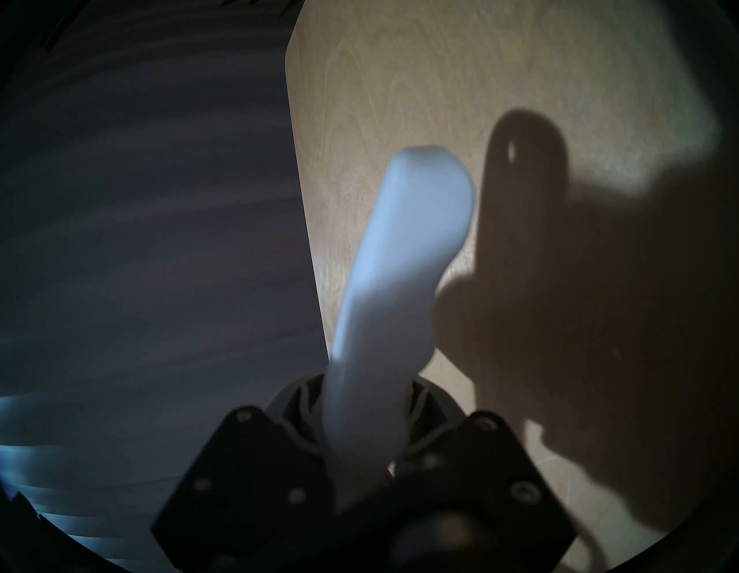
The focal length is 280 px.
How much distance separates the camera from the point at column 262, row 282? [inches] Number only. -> 35.6
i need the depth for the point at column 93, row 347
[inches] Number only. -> 29.0
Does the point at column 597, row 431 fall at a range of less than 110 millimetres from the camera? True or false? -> True
